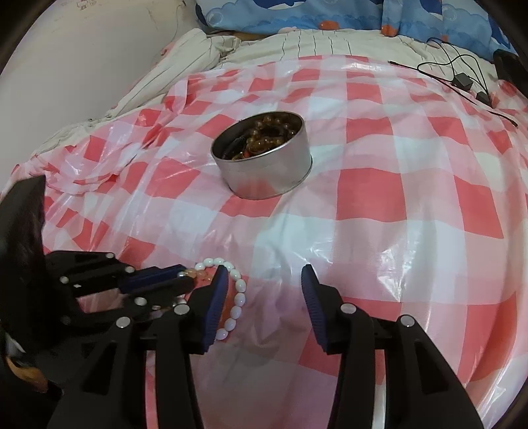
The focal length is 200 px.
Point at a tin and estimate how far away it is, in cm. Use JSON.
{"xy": [262, 158], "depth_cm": 16.0}
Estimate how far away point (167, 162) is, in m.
0.23
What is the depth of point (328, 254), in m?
0.13
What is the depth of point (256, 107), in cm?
29.5
